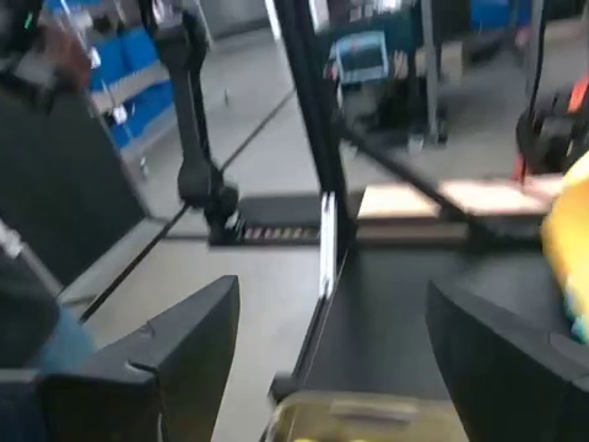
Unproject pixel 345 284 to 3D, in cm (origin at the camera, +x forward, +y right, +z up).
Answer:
(61.4, 7.9, -9.8)

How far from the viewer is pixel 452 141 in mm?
2554

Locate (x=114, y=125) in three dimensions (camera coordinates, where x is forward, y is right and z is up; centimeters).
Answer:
(323.0, -145.7, 77.0)

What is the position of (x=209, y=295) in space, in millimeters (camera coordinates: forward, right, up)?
(89, -19, -17)

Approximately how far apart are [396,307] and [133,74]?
3428 millimetres

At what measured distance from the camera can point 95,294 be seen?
226.1cm

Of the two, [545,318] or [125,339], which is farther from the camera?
[545,318]

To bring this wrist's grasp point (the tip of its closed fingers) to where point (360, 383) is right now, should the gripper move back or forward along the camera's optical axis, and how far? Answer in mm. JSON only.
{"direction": "forward", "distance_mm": 359}

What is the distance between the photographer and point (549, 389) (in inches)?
2.40

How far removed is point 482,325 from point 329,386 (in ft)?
1.436

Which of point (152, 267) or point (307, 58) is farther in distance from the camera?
point (152, 267)

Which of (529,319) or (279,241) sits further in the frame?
(279,241)

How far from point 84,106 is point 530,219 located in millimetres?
2733

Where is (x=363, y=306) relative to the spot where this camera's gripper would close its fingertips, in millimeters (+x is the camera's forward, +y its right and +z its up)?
(458, 88, -103)

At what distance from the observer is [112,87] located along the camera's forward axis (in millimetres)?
3150

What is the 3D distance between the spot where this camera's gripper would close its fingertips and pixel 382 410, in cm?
27.7

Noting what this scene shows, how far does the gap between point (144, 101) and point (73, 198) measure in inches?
55.35

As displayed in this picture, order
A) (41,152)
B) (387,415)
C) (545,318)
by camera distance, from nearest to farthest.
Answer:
1. (387,415)
2. (545,318)
3. (41,152)

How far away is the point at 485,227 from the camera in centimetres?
59.2

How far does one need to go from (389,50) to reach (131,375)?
2.652 metres

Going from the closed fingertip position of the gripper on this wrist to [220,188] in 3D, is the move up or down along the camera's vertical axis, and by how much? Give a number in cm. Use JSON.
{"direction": "up", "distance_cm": 7.6}

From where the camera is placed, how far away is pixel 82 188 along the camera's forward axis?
99.12 inches

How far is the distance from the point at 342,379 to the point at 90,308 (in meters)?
2.060

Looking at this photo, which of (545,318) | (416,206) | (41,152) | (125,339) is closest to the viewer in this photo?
(125,339)

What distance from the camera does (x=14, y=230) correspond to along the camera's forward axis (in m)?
2.106

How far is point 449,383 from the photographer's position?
0.091 m

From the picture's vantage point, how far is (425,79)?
249.4 cm
